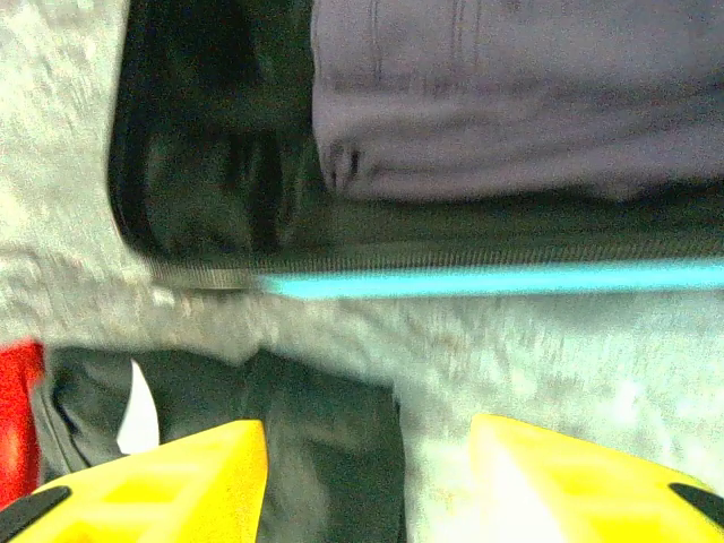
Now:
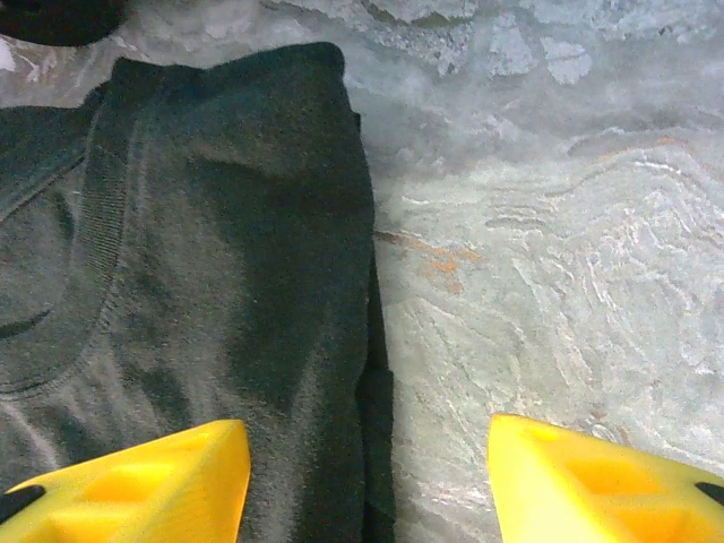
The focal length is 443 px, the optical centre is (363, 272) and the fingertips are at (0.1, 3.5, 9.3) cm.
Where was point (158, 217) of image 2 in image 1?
[281, 462]
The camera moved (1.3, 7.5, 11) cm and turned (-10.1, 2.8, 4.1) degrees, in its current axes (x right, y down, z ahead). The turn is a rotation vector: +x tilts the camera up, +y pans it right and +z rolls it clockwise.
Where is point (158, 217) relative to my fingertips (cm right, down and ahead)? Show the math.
Match in image 1: (281, 462)
Lens distortion: small
Without the rotation = (281, 462) rotated by (10.1, -2.8, -4.1) degrees = (274, 382)
Shift in y = 382 - 217 = 165 px
Pixels from centre = 382 - 272 = 110 px
Depth = (focal length × move down - pixels from centre × move ahead) / shift = (443 × 7.5 - 110 × 11) / 165 = (3322.5 - 1210) / 165 = 2112.5 / 165 = 12.8 cm
Right of the camera = (x - centre x) × depth / focal length = (158 - 363) × 12.8 / 443 = -5.9 cm
Down from the camera = (y - centre y) × depth / focal length = (217 - 272) × 12.8 / 443 = -1.6 cm
Offset = (right, down, depth) - fingertips = (-5.9, -1.6, 12.8) - (0.1, 3.5, 9.3) = (-6.0, -5.1, 3.5) cm
Would closing now pinch that exact spot? no
